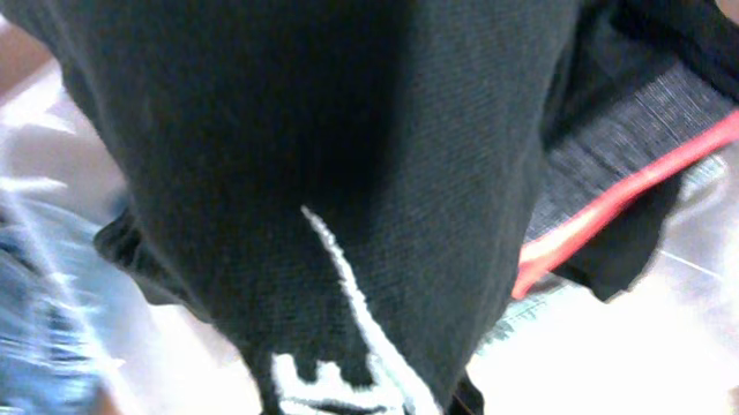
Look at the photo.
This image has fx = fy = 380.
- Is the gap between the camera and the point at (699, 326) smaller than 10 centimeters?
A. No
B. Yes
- A.
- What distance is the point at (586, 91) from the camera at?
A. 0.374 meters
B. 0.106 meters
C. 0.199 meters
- C.
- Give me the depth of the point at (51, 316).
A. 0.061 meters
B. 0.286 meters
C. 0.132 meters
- B.
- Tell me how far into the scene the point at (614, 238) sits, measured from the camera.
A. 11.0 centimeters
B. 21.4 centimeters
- B.
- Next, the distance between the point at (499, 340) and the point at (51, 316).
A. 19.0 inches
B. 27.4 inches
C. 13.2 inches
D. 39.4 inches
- C.
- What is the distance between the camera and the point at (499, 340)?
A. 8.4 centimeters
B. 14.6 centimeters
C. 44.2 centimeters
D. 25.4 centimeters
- D.
